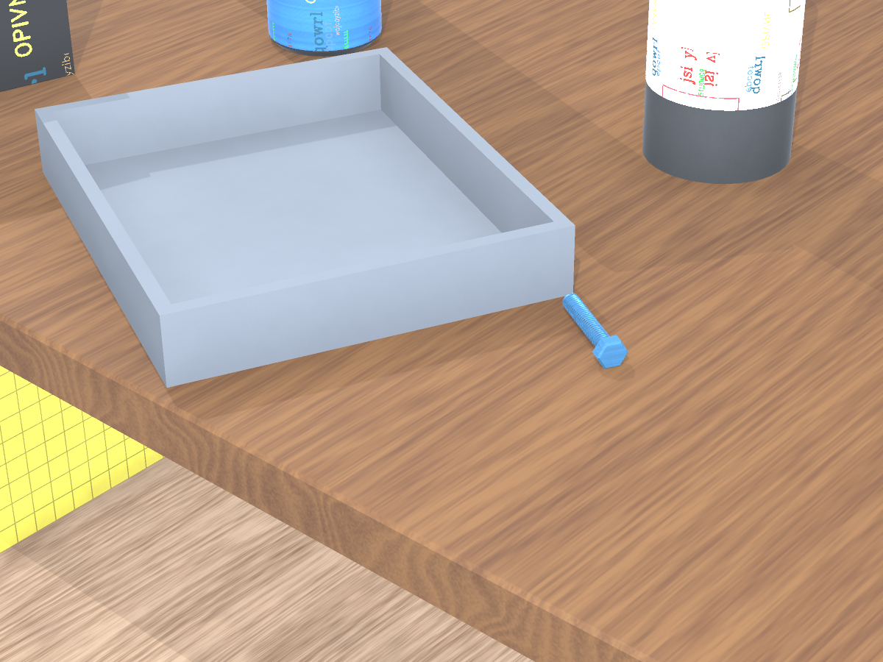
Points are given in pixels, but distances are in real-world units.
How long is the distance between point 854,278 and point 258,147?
0.314 metres

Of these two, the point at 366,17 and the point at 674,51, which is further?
the point at 366,17

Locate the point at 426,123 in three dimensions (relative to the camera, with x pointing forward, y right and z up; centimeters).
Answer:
(96.7, -0.8, 10.5)

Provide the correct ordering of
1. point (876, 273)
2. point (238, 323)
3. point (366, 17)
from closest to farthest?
1. point (238, 323)
2. point (876, 273)
3. point (366, 17)

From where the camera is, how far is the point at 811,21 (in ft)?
3.723

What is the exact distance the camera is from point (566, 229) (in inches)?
33.15

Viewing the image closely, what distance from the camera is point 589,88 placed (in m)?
1.055

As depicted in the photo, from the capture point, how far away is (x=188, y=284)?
2.841ft

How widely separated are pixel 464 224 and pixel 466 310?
83 mm

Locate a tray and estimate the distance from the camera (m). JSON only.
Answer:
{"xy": [296, 211], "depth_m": 0.926}

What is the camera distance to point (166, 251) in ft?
2.929

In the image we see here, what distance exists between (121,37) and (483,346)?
15.97 inches

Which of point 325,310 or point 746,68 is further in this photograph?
point 746,68

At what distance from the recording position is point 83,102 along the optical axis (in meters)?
0.960

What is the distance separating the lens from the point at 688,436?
2.504 feet

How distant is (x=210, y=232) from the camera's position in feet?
2.981

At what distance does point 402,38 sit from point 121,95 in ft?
0.696

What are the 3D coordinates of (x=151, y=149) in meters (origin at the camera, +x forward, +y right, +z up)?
(0.983, -0.149, 0.093)
